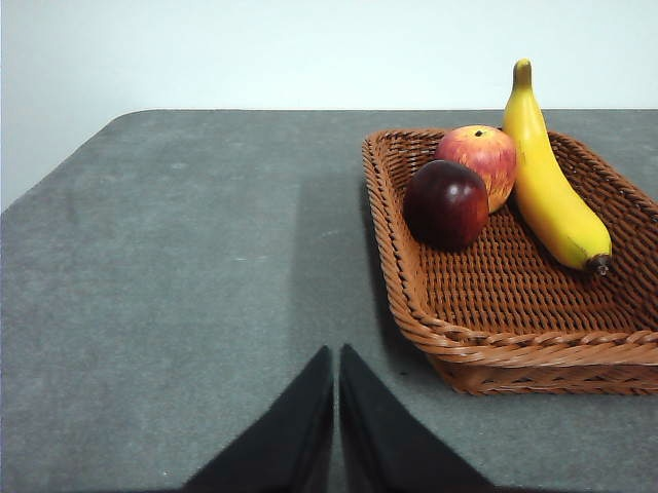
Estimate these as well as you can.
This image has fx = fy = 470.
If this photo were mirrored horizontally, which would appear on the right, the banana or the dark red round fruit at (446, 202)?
the dark red round fruit

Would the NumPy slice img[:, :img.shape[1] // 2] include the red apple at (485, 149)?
no

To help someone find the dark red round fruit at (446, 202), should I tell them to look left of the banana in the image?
yes

